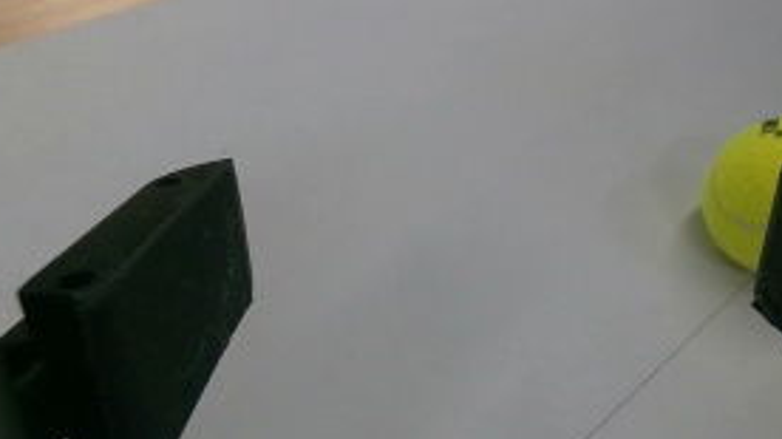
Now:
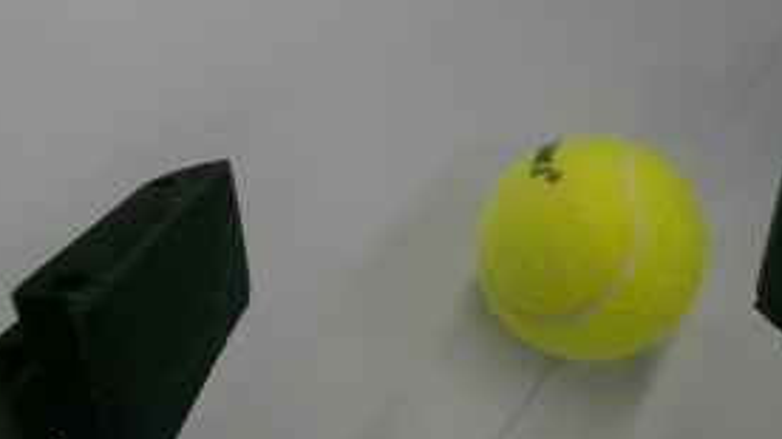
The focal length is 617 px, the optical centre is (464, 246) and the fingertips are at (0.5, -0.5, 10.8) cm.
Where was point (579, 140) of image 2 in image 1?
out of view
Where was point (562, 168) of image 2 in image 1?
out of view
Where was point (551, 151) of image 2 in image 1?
[775, 120]
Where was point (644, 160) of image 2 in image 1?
out of view
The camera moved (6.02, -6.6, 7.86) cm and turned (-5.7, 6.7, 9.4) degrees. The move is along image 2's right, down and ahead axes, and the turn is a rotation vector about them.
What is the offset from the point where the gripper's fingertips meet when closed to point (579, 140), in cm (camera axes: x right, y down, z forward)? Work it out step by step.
Match in image 1: out of view, so can't triangulate
Estimated depth ~ 17.4 cm
Right of the camera = (x - centre x) * depth / focal length = (579 - 464) * 17.4 / 617 = 3.2 cm
Down from the camera = (y - centre y) * depth / focal length = (140 - 246) * 17.4 / 617 = -3.0 cm
Offset = (right, down, depth) - fingertips = (3.2, -3.0, 17.4) - (0.5, -0.5, 10.8) = (2.7, -2.5, 6.6) cm
Between the fingers? no
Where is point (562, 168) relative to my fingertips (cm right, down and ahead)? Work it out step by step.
Match in image 1: out of view, so can't triangulate
Estimated depth ~ 16.4 cm
Right of the camera = (x - centre x) * depth / focal length = (562 - 464) * 16.4 / 617 = 2.6 cm
Down from the camera = (y - centre y) * depth / focal length = (168 - 246) * 16.4 / 617 = -2.1 cm
Offset = (right, down, depth) - fingertips = (2.6, -2.1, 16.4) - (0.5, -0.5, 10.8) = (2.1, -1.6, 5.6) cm
Between the fingers? no
